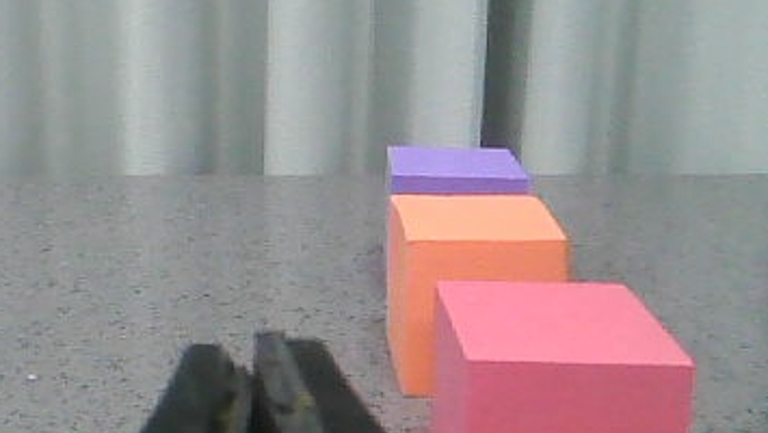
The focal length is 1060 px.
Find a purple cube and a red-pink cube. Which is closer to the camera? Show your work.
Purple cube: at (422, 169), depth: about 49.2 cm
Red-pink cube: at (565, 386), depth: about 28.5 cm
Depths: 28.5 < 49.2
Closer: red-pink cube
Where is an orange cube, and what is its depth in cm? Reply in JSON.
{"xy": [485, 234], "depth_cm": 38.8}
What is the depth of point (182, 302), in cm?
49.3
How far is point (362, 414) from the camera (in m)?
0.094
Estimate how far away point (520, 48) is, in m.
0.724
